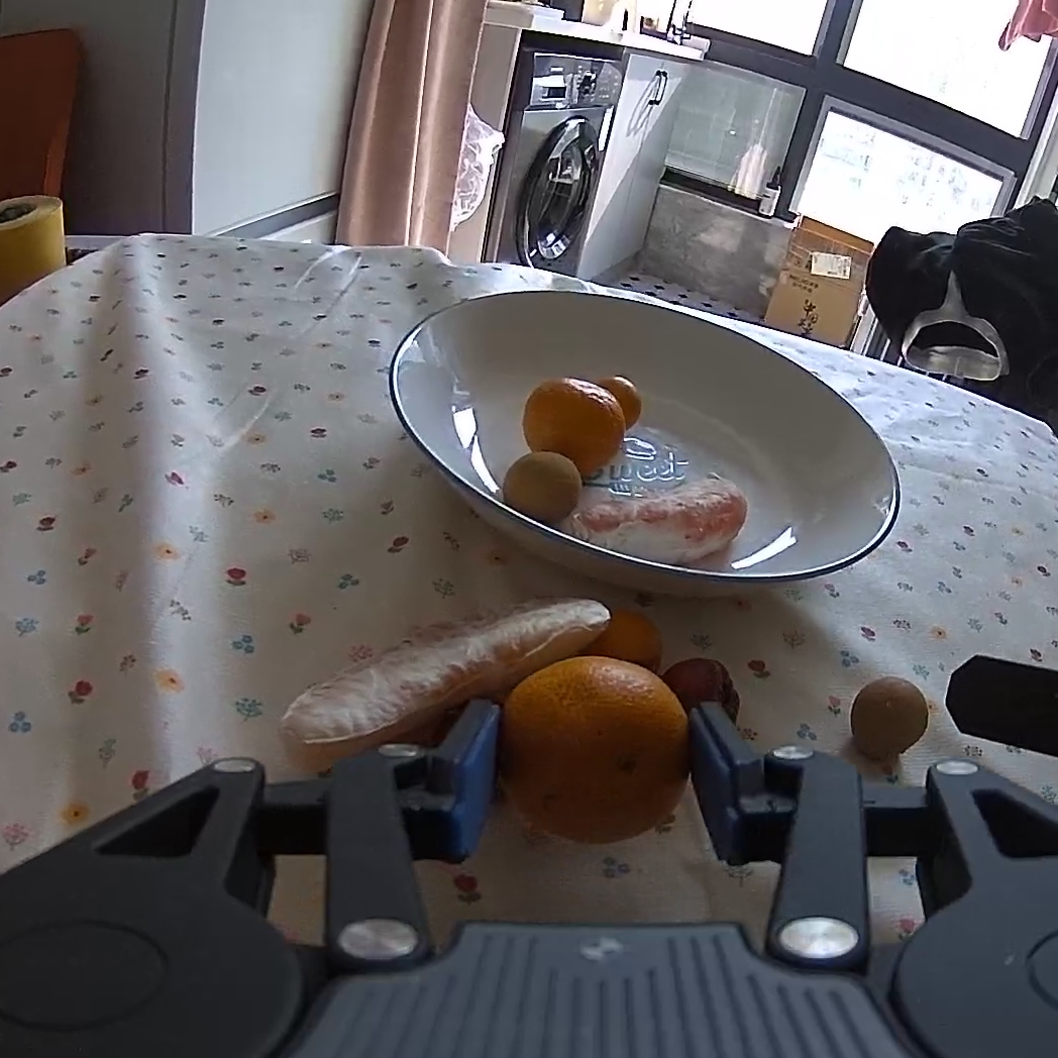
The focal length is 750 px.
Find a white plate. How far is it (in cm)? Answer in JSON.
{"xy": [733, 407], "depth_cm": 35.5}
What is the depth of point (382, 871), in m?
0.070
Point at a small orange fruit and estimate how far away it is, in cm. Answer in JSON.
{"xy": [593, 731], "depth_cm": 13.1}
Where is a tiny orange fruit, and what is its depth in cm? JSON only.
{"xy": [637, 635], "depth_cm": 21.7}
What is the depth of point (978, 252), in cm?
105.3
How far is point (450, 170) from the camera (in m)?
1.184
